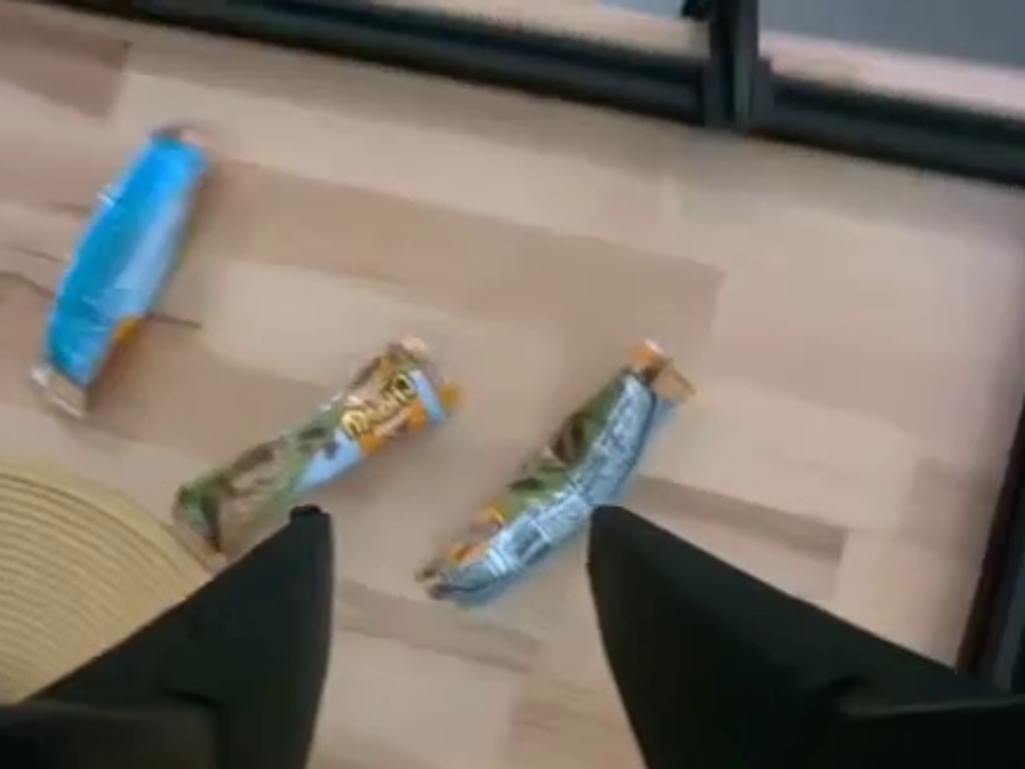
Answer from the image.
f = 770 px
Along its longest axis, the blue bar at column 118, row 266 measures 12 centimetres.
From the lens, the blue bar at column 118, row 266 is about 32 centimetres away.
